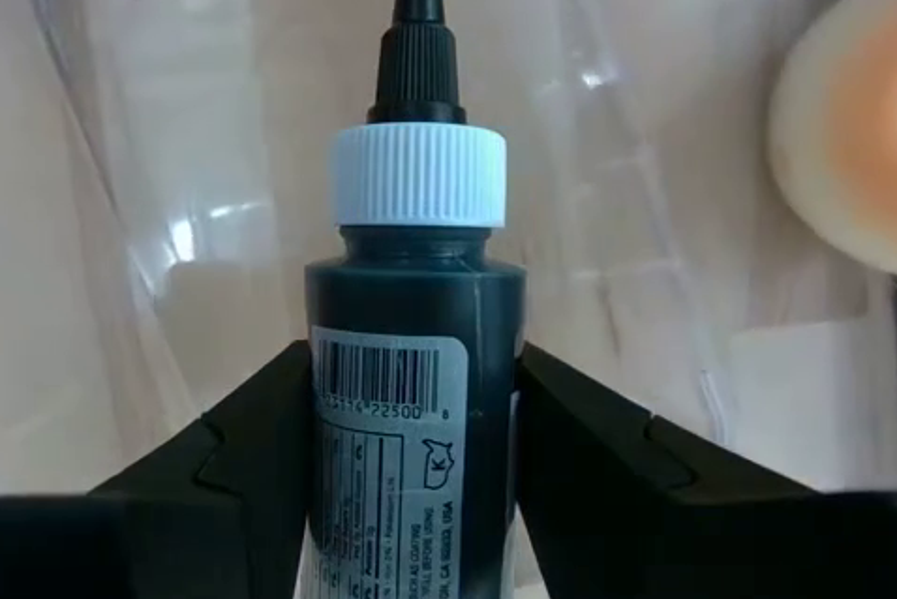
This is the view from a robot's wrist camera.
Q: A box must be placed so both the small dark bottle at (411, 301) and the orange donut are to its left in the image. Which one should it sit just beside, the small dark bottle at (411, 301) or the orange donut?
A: the orange donut
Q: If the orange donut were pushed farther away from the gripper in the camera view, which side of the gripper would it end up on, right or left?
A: right
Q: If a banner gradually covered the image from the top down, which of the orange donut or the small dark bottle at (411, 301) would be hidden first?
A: the orange donut
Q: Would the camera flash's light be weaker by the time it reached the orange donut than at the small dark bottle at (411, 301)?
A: yes
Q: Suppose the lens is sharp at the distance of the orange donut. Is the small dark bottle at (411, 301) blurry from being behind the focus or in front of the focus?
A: in front of the focus
